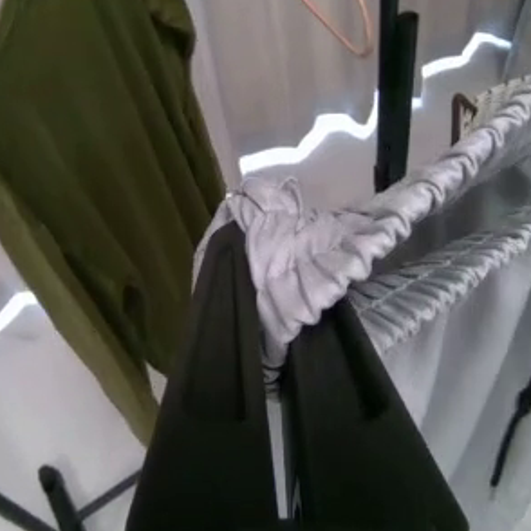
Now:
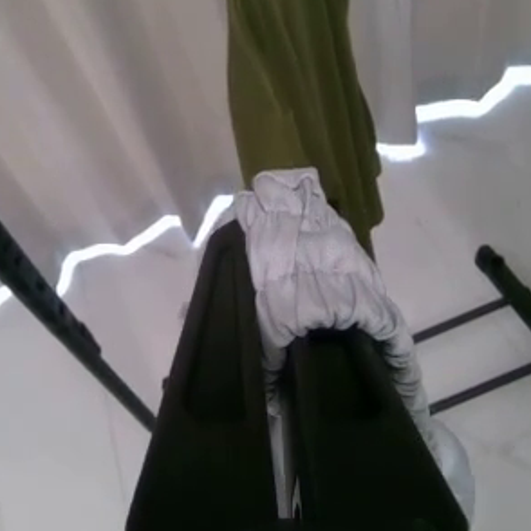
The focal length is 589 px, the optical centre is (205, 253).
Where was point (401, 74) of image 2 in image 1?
[226, 134]
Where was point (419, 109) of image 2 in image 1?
[244, 160]
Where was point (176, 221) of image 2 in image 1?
[30, 298]
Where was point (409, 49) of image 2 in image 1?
[228, 111]
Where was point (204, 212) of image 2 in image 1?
hidden
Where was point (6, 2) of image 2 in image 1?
out of view
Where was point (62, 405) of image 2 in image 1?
out of view
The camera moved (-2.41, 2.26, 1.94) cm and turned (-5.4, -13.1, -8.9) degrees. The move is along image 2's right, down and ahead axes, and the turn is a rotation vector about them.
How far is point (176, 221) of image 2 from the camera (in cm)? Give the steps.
Same point in image 1: (30, 298)
Lens distortion: small
Without the rotation = (30, 298) rotated by (5.4, 13.1, 8.9) degrees = (169, 225)
Parallax in x = 169 - 176 = -7 px, too small to triangulate
Depth by eye ≈ 148.3 cm
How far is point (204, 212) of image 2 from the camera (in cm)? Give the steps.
Same point in image 1: hidden, so can't triangulate
Depth by eye ≈ 147.9 cm
